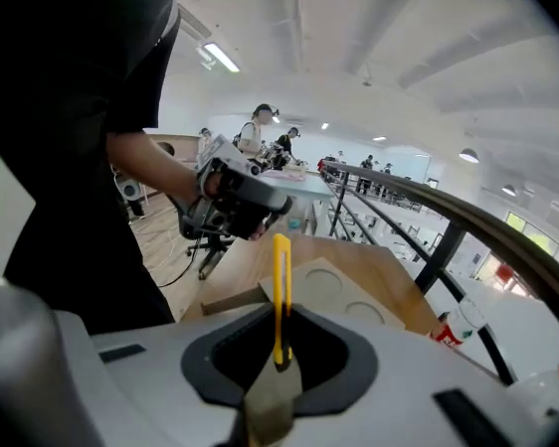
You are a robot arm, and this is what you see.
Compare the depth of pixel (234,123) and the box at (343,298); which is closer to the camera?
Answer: the box at (343,298)
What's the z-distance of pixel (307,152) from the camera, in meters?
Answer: 4.51m
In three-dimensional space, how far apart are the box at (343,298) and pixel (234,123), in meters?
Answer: 5.23m
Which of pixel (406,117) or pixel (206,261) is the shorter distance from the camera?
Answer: pixel (206,261)
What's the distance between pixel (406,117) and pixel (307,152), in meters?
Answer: 3.09m
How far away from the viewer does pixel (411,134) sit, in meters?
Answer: 3.03m
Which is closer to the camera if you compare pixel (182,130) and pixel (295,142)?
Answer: pixel (182,130)
